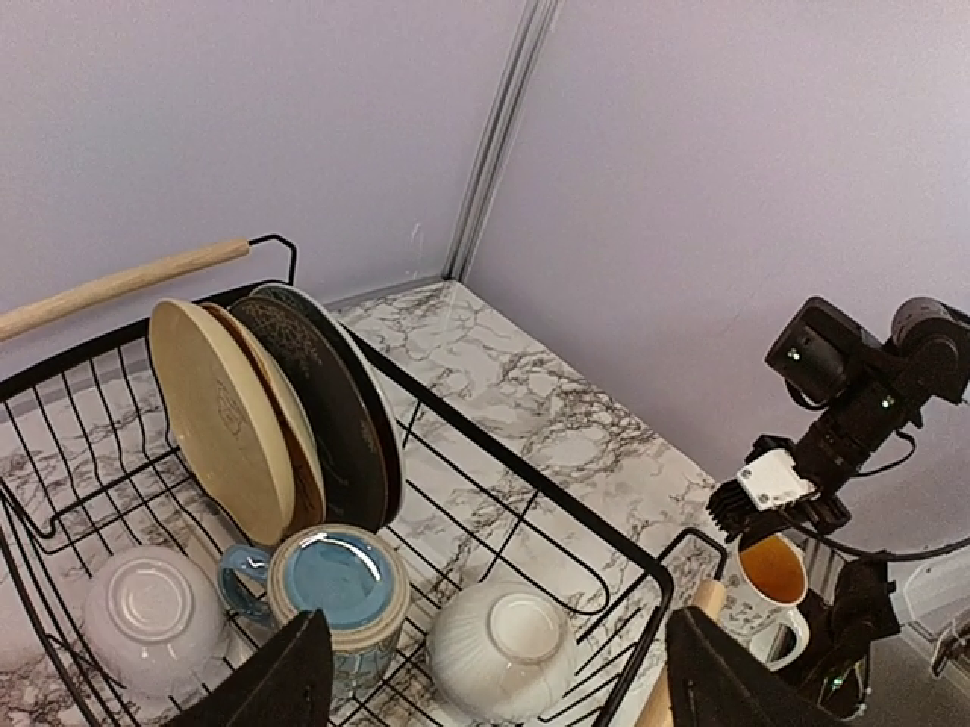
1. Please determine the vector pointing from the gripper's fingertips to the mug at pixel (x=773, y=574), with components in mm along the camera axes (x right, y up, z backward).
(269, -140, -326)
